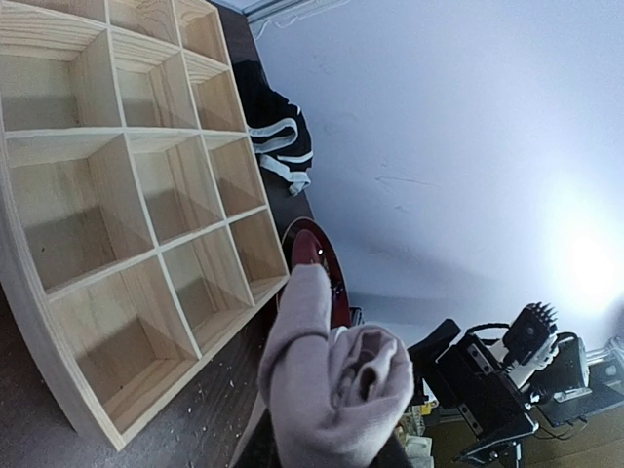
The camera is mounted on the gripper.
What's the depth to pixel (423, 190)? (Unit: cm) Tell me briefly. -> Pixel (423, 190) sits 65.3 centimetres from the camera.
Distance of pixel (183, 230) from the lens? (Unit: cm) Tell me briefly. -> From the viewpoint of this photo, pixel (183, 230) is 28.6 centimetres away.
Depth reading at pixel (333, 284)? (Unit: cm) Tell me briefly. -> Looking through the camera, pixel (333, 284) is about 60.2 centimetres away.
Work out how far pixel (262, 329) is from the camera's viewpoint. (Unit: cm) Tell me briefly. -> Measured from the camera, pixel (262, 329) is 38.3 centimetres away.
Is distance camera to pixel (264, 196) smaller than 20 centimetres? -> no
